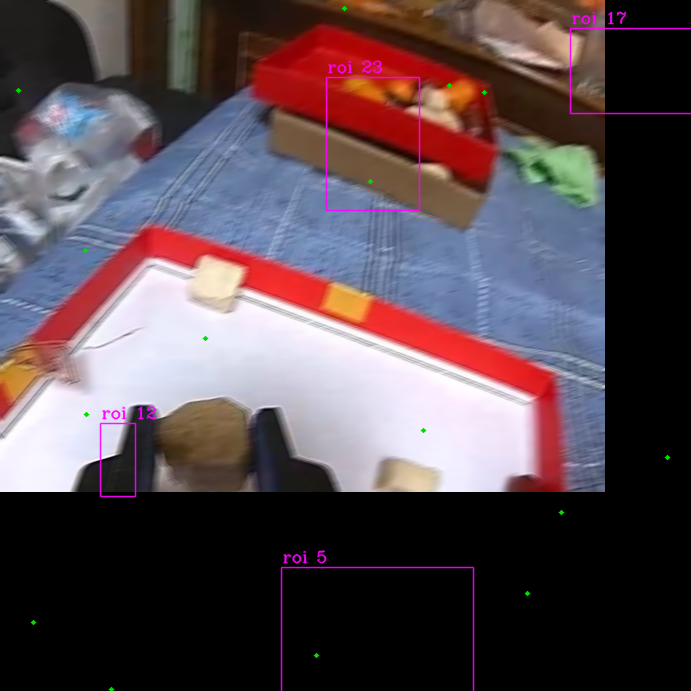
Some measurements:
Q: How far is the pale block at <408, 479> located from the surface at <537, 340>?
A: They're about 0.185 metres apart.
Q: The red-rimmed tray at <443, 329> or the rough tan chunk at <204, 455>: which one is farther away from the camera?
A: I think the red-rimmed tray.
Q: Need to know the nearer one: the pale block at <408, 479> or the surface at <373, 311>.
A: The pale block at <408, 479> is nearer the lens.
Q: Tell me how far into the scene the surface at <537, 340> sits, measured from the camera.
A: 0.318 metres from the camera.
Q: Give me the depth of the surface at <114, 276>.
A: About 0.249 metres from the camera.
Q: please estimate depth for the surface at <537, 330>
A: Roughly 0.325 metres from the viewpoint.
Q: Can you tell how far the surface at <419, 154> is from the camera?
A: Roughly 0.429 metres.
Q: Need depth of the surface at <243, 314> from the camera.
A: 0.270 metres or so.
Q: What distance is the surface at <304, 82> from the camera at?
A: Depth: 0.425 metres.
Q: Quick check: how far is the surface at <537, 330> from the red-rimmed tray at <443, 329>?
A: I'd say 0.116 metres.
